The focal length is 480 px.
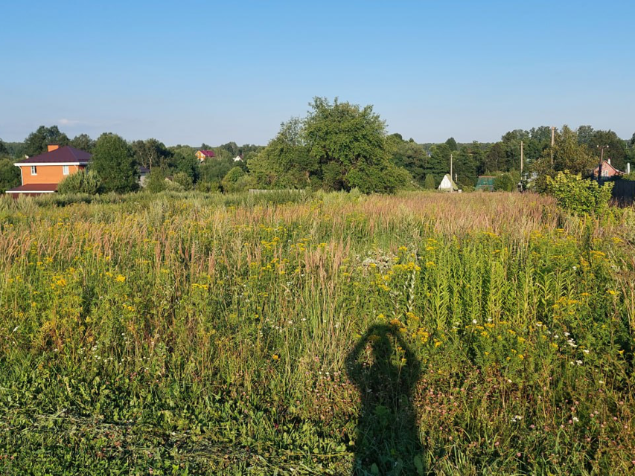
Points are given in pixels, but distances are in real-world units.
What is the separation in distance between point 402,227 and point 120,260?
480 cm

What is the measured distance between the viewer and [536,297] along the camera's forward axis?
4.69 metres

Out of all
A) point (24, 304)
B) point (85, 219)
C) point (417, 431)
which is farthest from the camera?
point (85, 219)

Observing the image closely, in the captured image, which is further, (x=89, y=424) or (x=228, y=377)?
(x=228, y=377)

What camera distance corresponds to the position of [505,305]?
15.9 ft

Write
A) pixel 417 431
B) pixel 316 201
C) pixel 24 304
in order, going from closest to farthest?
pixel 417 431, pixel 24 304, pixel 316 201

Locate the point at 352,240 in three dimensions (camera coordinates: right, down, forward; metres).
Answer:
(0.63, 0.05, 8.57)

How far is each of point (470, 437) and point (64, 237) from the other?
683 cm

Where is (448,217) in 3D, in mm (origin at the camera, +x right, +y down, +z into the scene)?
(2588, -405, 9453)

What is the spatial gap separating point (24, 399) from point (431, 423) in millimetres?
3105

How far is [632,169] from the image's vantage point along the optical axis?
256 feet

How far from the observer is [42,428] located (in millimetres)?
3325

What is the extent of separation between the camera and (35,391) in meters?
3.85

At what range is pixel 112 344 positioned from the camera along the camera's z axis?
4.47 metres

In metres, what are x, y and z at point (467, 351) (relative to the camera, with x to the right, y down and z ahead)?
(1.28, 0.97, 4.09)

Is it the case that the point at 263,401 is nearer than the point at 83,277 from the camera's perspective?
Yes

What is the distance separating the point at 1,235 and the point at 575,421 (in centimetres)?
774

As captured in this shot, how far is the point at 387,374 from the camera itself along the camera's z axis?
390 cm

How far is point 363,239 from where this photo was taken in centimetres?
864

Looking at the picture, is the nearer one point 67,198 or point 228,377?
point 228,377

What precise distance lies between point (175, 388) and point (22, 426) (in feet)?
3.48

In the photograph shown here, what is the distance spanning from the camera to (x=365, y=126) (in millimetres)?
25735

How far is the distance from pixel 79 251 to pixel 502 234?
6.13 metres
